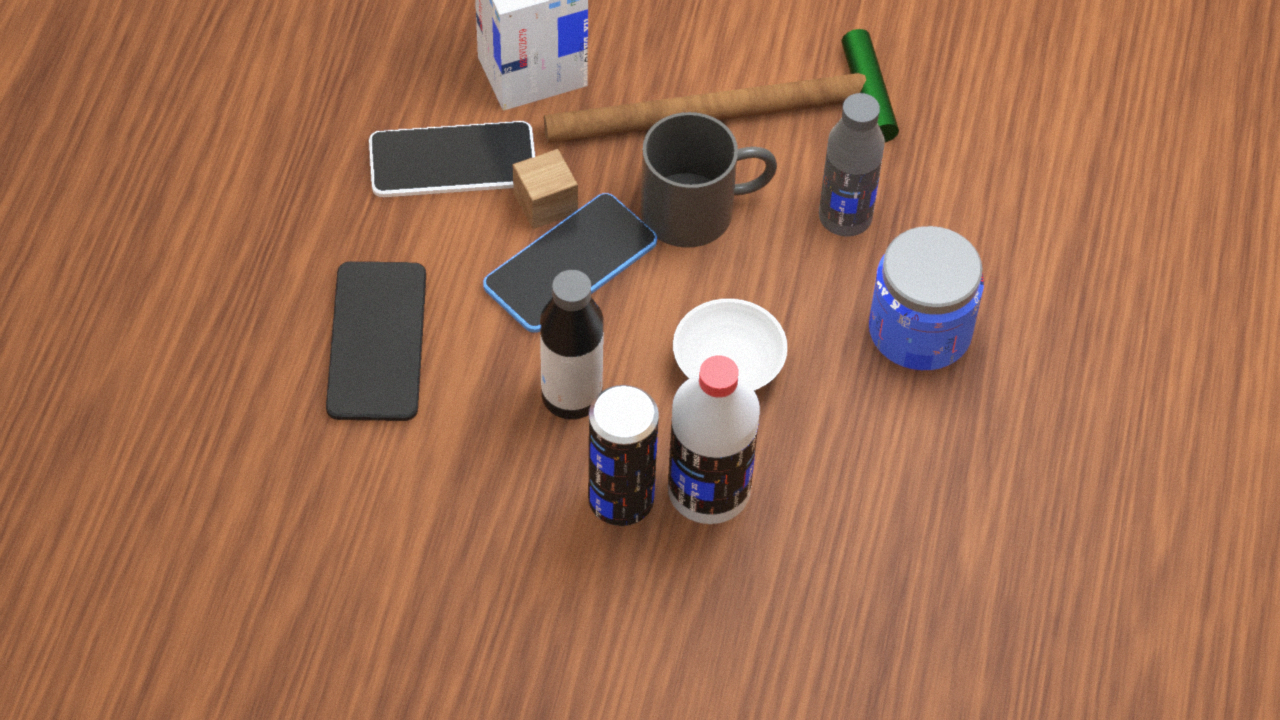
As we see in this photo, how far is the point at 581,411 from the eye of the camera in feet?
7.07

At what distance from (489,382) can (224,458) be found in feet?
0.74

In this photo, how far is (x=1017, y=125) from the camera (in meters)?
2.34

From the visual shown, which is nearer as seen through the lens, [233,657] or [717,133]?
[233,657]

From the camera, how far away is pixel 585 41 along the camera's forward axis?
2302 mm

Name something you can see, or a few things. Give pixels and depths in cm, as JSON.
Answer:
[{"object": "jar", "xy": [926, 298], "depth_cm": 212.0}]

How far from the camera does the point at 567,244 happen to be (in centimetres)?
224.9

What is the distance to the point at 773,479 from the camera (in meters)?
2.13

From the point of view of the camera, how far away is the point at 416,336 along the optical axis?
219.4 centimetres

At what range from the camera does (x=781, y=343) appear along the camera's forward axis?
2178 millimetres

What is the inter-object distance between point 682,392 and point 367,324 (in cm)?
31.8

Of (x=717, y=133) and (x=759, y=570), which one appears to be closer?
(x=759, y=570)

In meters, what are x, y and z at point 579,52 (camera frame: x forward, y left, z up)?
(2.311, 0.053, 0.269)

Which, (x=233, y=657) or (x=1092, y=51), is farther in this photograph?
(x=1092, y=51)

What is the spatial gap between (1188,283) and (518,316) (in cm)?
57.2

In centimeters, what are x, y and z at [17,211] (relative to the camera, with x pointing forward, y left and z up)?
(226.6, 53.4, 12.7)

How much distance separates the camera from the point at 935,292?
2.12 meters

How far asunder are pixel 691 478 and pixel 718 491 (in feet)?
0.08
